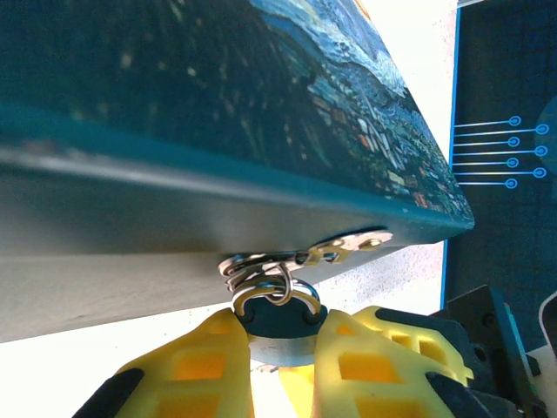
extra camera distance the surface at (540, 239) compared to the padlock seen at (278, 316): 18.7 inches.
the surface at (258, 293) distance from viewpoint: 3.0 inches.
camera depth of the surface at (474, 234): 24.4 inches.
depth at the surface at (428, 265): 20.8 inches.
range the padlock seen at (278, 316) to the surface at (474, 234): 25.5 inches.
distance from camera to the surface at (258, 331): 3.2 inches.
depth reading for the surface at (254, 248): 2.6 inches.
